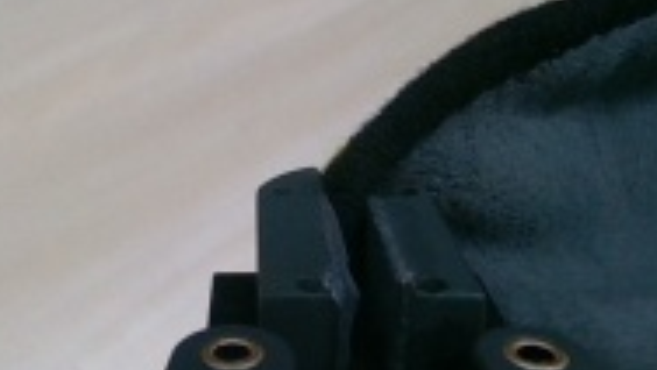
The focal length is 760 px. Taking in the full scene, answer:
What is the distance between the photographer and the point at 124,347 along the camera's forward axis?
248mm

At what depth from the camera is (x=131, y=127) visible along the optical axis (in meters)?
0.323

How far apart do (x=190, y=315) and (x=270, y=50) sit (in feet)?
0.525

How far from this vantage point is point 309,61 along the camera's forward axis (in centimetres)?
37.1

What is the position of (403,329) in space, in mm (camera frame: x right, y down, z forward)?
(8, 16, 83)

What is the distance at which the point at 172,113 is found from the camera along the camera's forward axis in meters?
0.332

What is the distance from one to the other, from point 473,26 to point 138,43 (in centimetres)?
17.5

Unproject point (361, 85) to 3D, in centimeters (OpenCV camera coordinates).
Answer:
(1.5, -4.7, 36.2)

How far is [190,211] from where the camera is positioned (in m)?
0.294

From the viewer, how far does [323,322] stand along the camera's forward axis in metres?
0.083

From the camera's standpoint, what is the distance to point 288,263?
0.294 ft

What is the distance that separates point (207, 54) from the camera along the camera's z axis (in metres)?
0.366

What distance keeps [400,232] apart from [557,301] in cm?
13.1

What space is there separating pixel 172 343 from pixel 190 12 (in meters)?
0.198

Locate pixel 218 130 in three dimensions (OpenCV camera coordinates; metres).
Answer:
(-0.049, -0.024, 0.328)

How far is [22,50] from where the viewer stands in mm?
352
